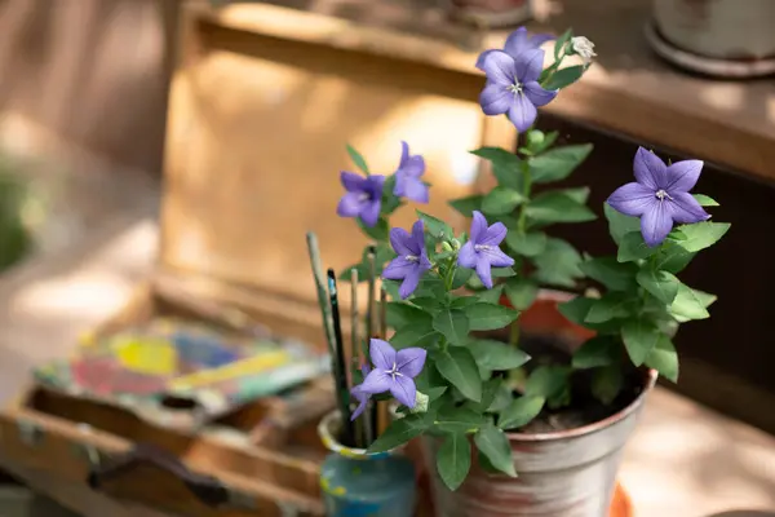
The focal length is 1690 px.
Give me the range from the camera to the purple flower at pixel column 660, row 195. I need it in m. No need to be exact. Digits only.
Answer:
1.1
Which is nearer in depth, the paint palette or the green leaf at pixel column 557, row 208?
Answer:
green leaf
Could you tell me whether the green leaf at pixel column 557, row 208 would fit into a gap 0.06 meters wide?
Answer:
yes
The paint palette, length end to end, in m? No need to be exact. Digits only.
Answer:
0.3
